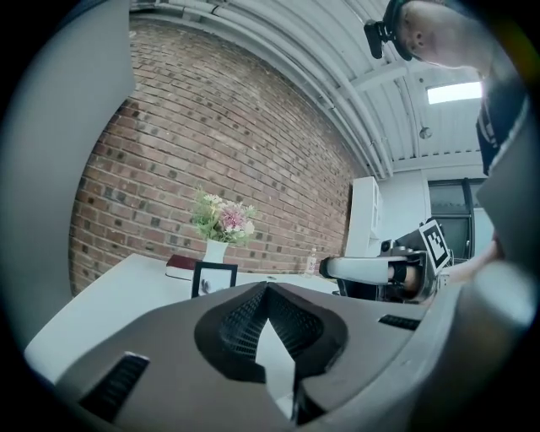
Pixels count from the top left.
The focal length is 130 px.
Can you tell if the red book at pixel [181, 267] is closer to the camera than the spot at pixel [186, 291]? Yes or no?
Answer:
No.
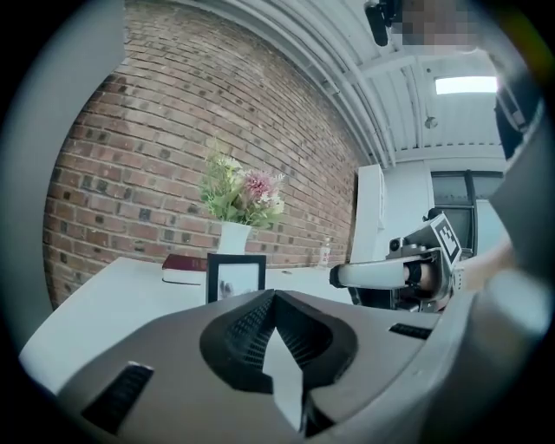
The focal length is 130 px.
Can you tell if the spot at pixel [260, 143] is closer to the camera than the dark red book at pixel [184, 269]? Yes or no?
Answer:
No.
